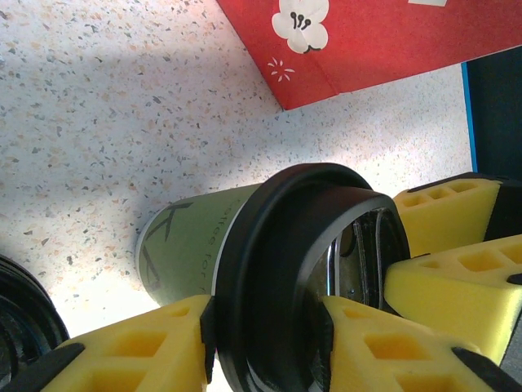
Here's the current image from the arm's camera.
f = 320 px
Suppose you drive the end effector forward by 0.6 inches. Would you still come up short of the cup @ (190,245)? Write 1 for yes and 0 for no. 1
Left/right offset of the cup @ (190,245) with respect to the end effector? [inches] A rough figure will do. 1 inch left
